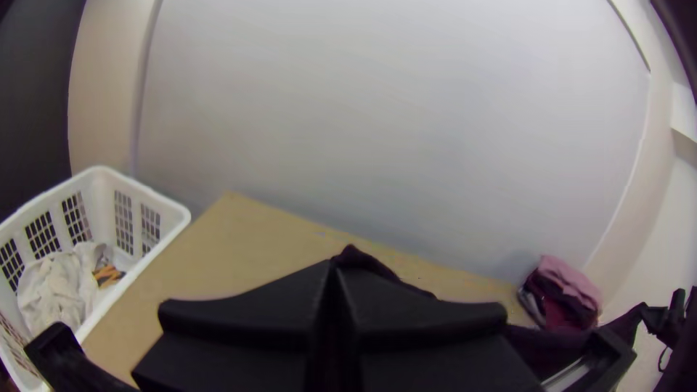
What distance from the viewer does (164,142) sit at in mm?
636

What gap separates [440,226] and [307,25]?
2.076ft

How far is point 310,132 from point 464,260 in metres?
0.605

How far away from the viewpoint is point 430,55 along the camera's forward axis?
0.483m

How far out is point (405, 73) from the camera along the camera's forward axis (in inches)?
20.15

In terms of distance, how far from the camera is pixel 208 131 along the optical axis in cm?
61.2

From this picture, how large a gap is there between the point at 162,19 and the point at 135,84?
8.68 inches

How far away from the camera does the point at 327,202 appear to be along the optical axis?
0.666 m

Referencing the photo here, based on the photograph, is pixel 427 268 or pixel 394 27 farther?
pixel 427 268

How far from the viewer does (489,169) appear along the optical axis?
1.908 ft

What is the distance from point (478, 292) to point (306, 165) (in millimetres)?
579

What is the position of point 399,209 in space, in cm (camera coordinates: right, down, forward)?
(18.4, 2.3, 65.6)

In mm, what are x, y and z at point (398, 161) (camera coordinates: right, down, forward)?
(167, -98, 603)

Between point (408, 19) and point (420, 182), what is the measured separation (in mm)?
415

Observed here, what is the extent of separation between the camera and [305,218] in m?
0.692

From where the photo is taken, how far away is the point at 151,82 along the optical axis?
555mm

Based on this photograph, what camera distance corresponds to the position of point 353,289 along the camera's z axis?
67 millimetres

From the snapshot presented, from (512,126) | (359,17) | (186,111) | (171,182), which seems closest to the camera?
(359,17)

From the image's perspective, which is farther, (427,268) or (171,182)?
(171,182)

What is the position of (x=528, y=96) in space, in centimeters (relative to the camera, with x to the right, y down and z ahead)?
(53.5, -28.2, 47.8)

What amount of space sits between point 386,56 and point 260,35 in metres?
0.309

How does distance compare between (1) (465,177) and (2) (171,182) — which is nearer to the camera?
(1) (465,177)

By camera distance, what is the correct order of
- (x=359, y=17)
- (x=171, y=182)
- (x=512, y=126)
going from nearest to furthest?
(x=359, y=17) → (x=512, y=126) → (x=171, y=182)
